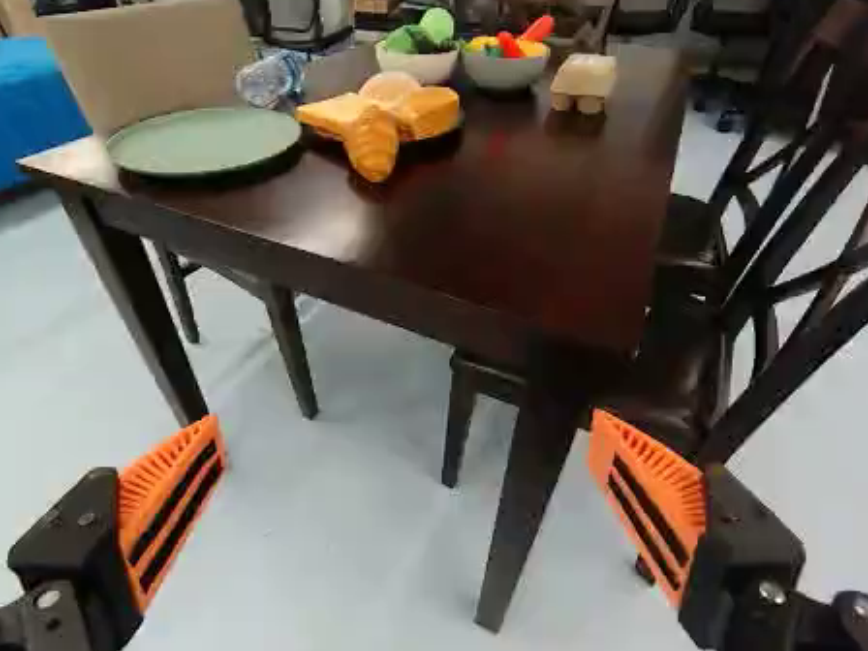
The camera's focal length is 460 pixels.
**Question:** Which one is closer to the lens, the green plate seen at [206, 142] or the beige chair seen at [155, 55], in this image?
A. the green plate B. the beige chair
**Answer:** A. the green plate

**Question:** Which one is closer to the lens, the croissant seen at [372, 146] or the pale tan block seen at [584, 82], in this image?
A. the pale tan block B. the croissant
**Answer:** B. the croissant

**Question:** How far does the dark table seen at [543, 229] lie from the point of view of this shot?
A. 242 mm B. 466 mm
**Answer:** B. 466 mm

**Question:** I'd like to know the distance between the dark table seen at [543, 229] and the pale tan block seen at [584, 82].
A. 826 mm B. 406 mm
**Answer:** B. 406 mm

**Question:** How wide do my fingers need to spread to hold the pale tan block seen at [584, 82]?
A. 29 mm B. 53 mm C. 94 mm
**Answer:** C. 94 mm

